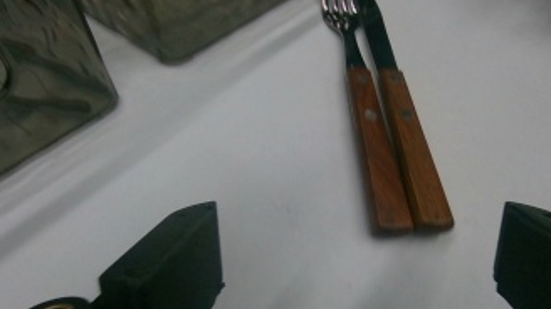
| depth to the handle at (387,192) | 15 centimetres |
